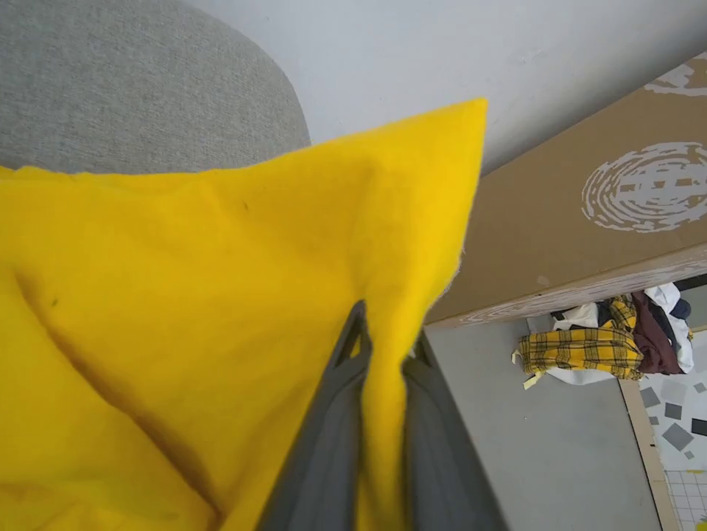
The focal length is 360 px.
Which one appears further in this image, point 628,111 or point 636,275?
point 636,275

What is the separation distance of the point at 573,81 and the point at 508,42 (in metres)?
0.165

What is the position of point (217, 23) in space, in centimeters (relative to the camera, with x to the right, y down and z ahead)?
(-11.3, -20.1, 30.6)

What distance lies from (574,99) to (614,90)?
6.9 centimetres

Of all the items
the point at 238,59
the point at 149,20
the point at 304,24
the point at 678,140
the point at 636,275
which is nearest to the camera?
the point at 149,20

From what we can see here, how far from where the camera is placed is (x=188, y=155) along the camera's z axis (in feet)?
0.768

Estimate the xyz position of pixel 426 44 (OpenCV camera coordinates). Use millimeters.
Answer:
(95, -288, 462)

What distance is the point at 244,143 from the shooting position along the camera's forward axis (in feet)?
0.883

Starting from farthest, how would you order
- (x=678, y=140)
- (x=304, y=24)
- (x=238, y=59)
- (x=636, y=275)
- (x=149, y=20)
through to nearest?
(x=636, y=275)
(x=678, y=140)
(x=304, y=24)
(x=238, y=59)
(x=149, y=20)

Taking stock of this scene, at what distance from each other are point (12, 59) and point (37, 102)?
0.091 ft

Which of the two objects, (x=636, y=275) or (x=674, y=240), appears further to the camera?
(x=636, y=275)

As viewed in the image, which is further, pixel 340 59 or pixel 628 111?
pixel 628 111

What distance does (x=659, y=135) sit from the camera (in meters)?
0.551

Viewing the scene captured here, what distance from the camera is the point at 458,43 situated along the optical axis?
466mm

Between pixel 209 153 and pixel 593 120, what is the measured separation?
0.686 m

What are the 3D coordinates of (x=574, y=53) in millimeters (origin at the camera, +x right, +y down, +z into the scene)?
(321, -309, 495)

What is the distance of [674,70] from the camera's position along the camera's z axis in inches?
20.83

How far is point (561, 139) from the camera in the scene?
2.206 feet

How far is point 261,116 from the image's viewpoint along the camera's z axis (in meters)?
0.293

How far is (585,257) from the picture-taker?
2.095 feet

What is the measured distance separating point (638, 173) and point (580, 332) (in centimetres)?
80.9

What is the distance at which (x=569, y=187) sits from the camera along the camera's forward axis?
0.662 m

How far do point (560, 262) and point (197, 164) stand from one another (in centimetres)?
66.7
